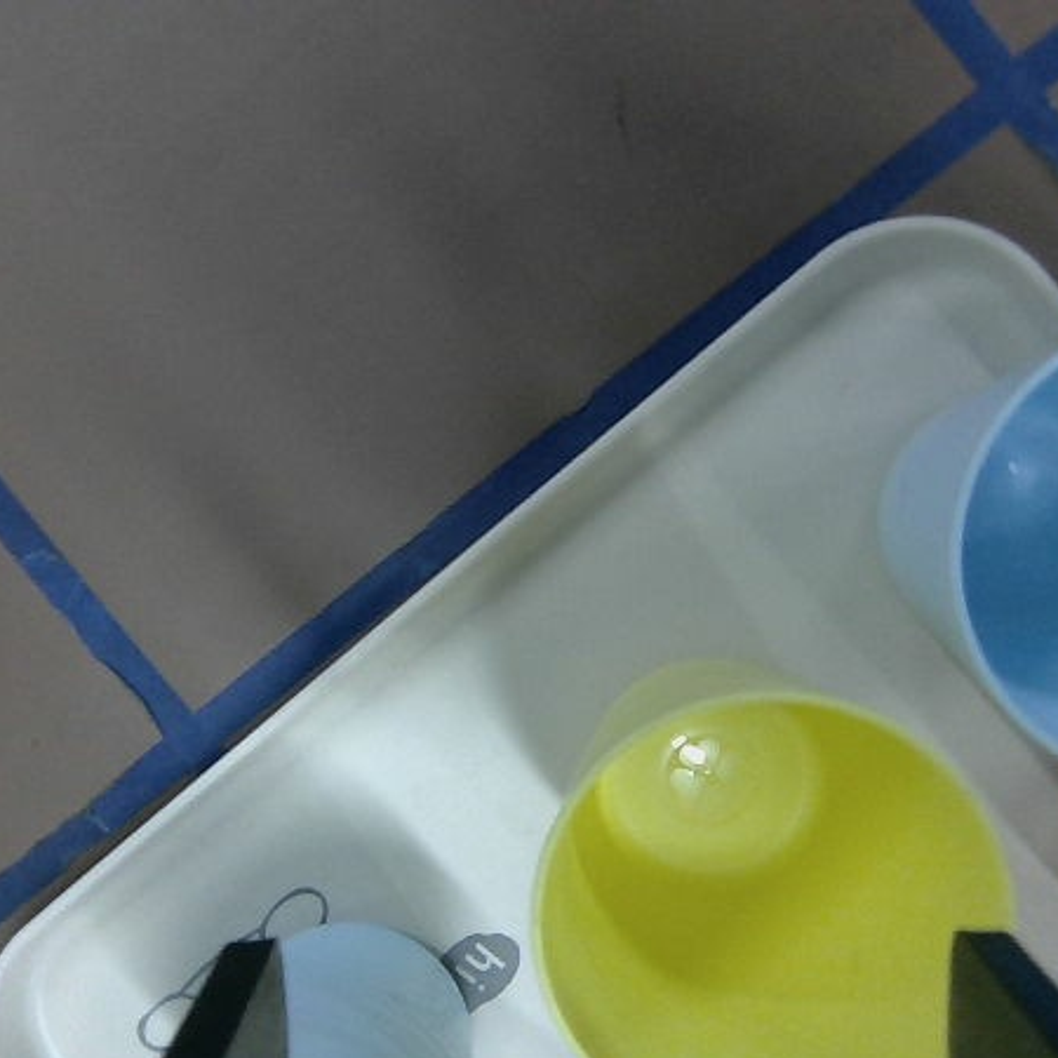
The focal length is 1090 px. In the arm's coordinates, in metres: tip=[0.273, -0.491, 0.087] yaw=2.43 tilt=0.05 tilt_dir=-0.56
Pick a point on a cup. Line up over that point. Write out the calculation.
Cup: pixel (777, 904)
Going straight down, the gripper lands at: (599, 795)
Offset right in the picture ≈ 0.036 m
Offset up in the picture ≈ -0.019 m
Picture right, in the arm's axes = (cos(yaw), sin(yaw)) = (cos(2.43), sin(2.43)) = (-0.757, 0.653)
Picture up, in the arm's axes = (-sin(yaw), cos(yaw)) = (-0.653, -0.757)
Move = offset right · picture right + offset up · picture up = 0.036 · (-0.757, 0.653) + (-0.019) · (-0.653, -0.757) = (-0.015, 0.038) m
Goal = tip + move = (0.273, -0.491) + (-0.015, 0.038) = (0.258, -0.453) m
Distance to move = √((-0.015)² + 0.038²) = 0.041 m
Lined up to begin with (within 0.02 m)? 0.041 ≥ 0.02, so no
